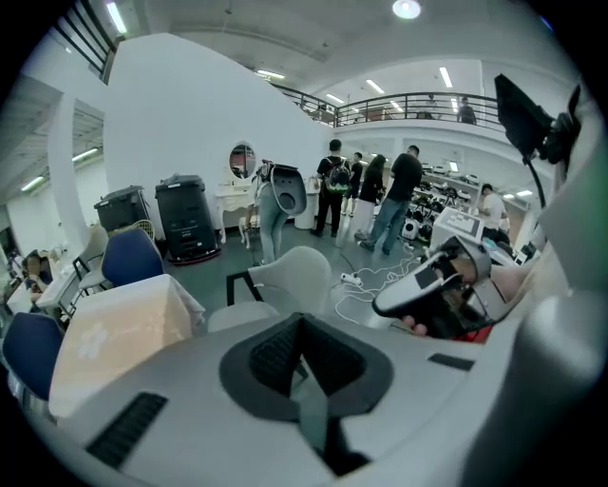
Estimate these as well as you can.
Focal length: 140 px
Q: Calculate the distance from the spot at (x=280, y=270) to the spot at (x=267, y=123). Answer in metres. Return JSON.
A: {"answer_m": 2.63}
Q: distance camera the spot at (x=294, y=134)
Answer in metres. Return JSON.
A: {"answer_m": 2.36}
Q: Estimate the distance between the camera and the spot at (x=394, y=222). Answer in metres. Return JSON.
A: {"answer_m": 2.03}
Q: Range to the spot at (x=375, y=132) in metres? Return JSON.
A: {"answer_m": 3.12}
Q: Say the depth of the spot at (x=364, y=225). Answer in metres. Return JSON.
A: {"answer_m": 2.55}
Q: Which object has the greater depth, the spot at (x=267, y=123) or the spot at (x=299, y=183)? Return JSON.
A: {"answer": "spot at (x=267, y=123)"}
